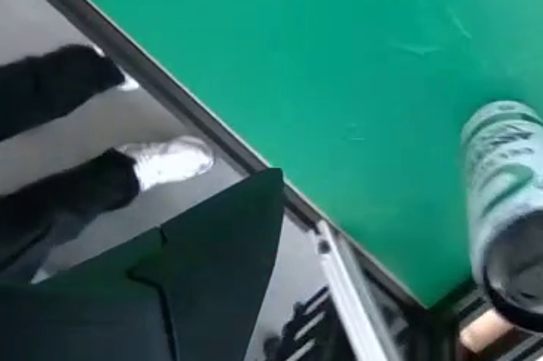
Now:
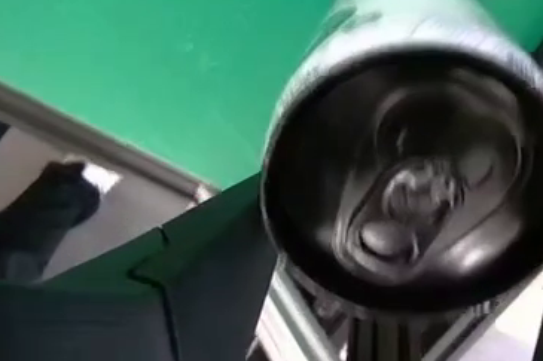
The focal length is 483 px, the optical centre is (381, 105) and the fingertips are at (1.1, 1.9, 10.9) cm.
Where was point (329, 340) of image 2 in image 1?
[397, 349]
